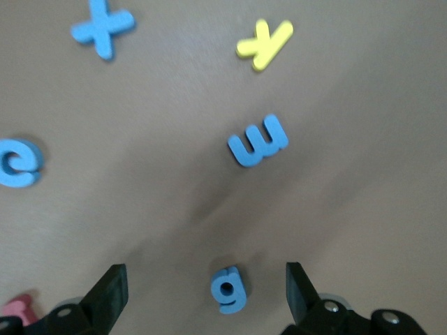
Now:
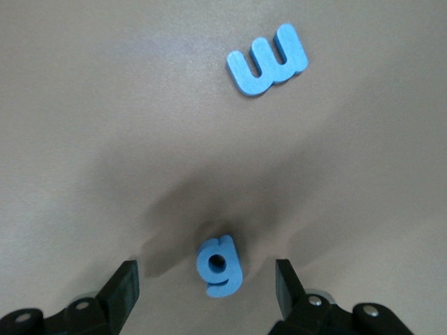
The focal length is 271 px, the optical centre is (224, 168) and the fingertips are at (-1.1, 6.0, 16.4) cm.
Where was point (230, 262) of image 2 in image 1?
[236, 287]
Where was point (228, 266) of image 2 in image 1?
[235, 290]
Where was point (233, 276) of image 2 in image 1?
[239, 297]
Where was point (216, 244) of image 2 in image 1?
[225, 274]
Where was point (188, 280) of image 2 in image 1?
[205, 302]
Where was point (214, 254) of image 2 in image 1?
[224, 282]
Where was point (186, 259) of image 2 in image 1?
[202, 286]
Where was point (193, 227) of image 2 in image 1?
[208, 261]
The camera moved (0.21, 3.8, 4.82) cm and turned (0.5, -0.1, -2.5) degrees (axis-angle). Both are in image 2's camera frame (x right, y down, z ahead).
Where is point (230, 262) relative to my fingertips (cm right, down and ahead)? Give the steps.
In image 1: (236, 287)
Lens distortion: small
Without the rotation = (236, 287) rotated by (-0.5, 0.1, 2.5) degrees = (231, 290)
Shift in y = 290 - 262 = 28 px
Pixels from centre = 290 - 168 = 122 px
Depth = (focal length × move down - pixels from centre × move ahead) / shift = (271 × 3.8 - 122 × 4.82) / 28 = (1029.8 - 588.04) / 28 = 441.76 / 28 = 15.8 cm
Right of the camera = (x - centre x) × depth / focal length = (230 - 224) × 15.8 / 271 = 0.3 cm
Down from the camera = (y - centre y) × depth / focal length = (262 - 168) × 15.8 / 271 = 5.5 cm
Offset = (right, down, depth) - fingertips = (0.3, 5.5, 15.8) - (-1.1, 6.0, 16.4) = (1.4, -0.5, -0.6) cm
Would the fingertips close on that exact spot? yes
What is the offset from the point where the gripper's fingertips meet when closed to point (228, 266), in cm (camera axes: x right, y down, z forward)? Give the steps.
In image 1: (235, 290)
Lens distortion: small
Without the rotation = (235, 290) rotated by (-0.5, 0.1, 2.5) degrees = (230, 293)
Shift in y = 293 - 266 = 27 px
Pixels from centre = 293 - 168 = 125 px
Depth = (focal length × move down - pixels from centre × move ahead) / shift = (271 × 3.8 - 125 × 4.82) / 27 = (1029.8 - 602.5) / 27 = 427.3 / 27 = 15.8 cm
Right of the camera = (x - centre x) × depth / focal length = (228 - 224) × 15.8 / 271 = 0.2 cm
Down from the camera = (y - centre y) × depth / focal length = (266 - 168) × 15.8 / 271 = 5.7 cm
Offset = (right, down, depth) - fingertips = (0.2, 5.7, 15.8) - (-1.1, 6.0, 16.4) = (1.3, -0.3, -0.6) cm
Would the fingertips close on that exact spot? yes
